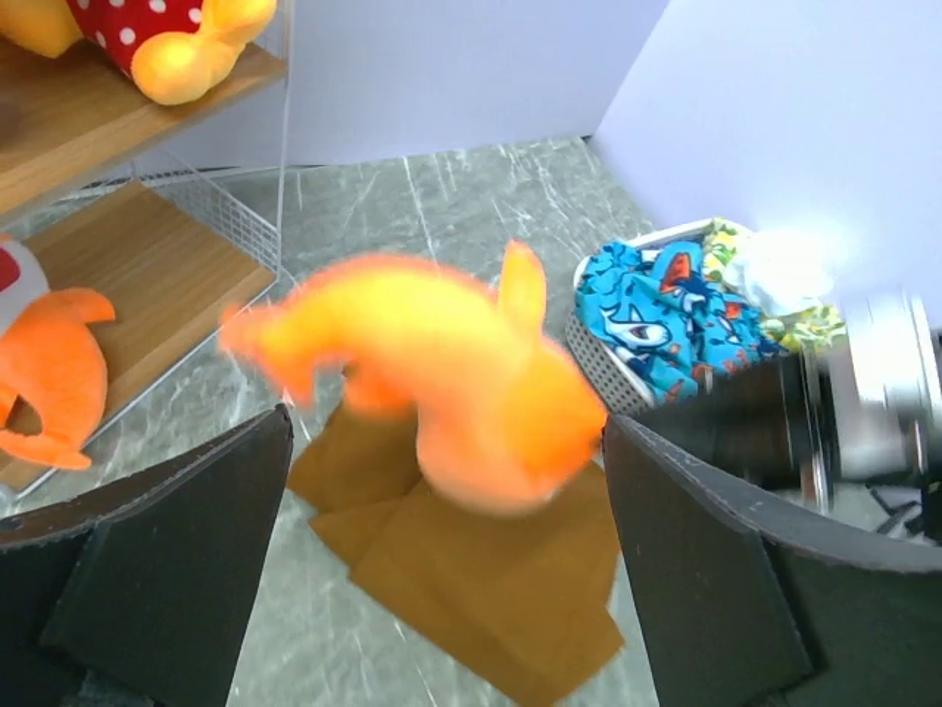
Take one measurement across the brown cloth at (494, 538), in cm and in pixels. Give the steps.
Physical size ≈ 29.7 cm
Edge pixels: (330, 418), (618, 630)
Size in pixels = √((618 − 330)² + (630 − 418)²) = 358 px
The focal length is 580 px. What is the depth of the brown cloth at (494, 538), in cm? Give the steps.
Distance from the camera = focal length × physical size / size in pixels = 580 × 29.7 / 358 = 48.1 cm
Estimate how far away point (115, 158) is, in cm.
32.7
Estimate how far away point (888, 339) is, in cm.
22.5
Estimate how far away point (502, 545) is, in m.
0.472
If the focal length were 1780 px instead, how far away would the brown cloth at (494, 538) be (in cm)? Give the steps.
Distance from the camera = focal length × physical size / size in pixels = 1780 × 29.7 / 358 = 147.7 cm
